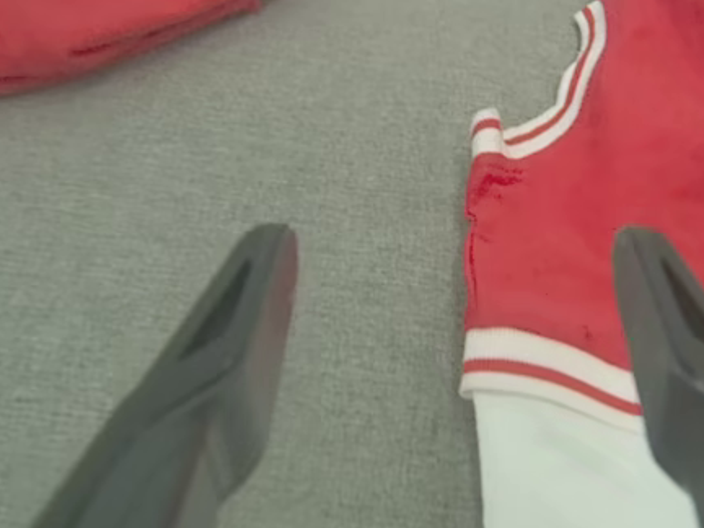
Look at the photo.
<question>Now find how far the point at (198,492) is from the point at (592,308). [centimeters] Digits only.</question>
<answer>15.1</answer>
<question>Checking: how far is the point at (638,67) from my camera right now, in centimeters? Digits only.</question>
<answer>27.8</answer>
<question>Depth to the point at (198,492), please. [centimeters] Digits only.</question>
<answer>7.9</answer>
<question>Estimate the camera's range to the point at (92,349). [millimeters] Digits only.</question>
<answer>203</answer>
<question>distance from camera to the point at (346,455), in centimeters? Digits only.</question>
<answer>18.7</answer>
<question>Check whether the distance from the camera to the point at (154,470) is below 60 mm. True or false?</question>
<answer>False.</answer>
